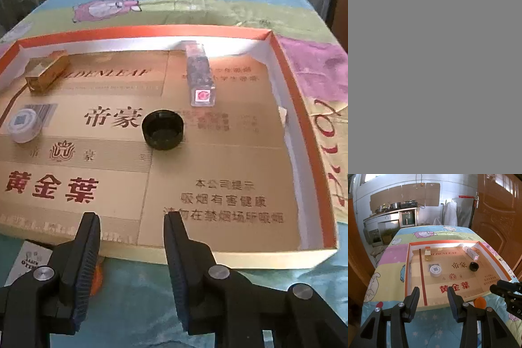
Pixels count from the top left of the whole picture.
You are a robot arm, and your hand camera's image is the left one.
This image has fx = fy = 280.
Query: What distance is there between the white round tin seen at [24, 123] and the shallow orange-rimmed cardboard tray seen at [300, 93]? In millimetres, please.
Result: 222
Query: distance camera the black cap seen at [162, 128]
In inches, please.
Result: 8.1
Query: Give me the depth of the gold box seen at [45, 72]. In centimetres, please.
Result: 23.9
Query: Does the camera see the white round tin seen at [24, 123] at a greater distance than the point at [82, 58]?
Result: Nope.
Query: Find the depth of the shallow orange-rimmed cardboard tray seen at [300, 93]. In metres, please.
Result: 0.189
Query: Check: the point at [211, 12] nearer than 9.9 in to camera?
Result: Nope.
